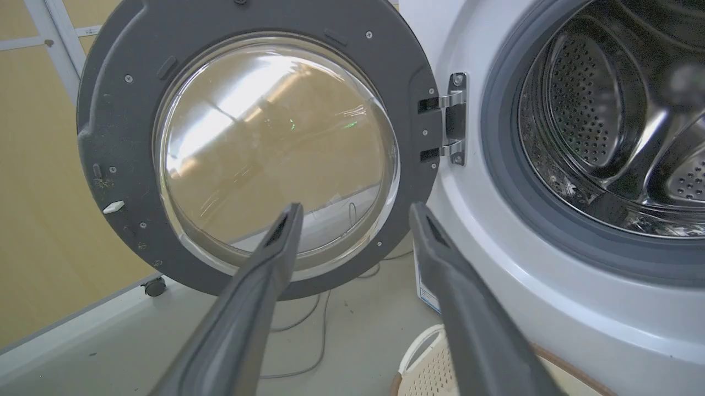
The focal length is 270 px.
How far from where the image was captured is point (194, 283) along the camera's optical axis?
0.385 m

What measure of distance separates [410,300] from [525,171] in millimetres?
453

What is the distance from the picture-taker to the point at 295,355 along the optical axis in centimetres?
62.5

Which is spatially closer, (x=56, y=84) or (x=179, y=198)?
(x=179, y=198)

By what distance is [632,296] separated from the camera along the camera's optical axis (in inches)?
11.79

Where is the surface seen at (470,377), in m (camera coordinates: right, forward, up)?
(0.028, 0.062, -0.042)

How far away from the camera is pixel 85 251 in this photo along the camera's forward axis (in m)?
0.720

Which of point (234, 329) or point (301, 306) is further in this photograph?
point (301, 306)

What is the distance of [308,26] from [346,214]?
0.237 metres

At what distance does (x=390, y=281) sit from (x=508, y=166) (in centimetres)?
50.5

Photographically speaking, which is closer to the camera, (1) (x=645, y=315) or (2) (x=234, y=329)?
(2) (x=234, y=329)

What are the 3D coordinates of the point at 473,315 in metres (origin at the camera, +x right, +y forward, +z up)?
(0.030, 0.066, -0.029)

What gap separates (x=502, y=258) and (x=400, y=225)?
0.564 feet

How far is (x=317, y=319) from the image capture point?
70.7cm

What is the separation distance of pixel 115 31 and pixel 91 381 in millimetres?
806

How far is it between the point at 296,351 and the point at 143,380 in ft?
1.177

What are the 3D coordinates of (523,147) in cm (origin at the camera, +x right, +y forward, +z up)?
(26.6, 41.2, 7.8)

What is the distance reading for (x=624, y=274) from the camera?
0.302 m

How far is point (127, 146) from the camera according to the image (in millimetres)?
295

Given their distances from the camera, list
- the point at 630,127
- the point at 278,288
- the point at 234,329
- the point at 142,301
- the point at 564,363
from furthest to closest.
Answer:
the point at 142,301, the point at 630,127, the point at 564,363, the point at 278,288, the point at 234,329

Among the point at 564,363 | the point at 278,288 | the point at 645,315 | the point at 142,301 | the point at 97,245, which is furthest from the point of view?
the point at 142,301

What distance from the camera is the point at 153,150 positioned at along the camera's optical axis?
30.3 centimetres

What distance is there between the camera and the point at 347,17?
30.0 centimetres
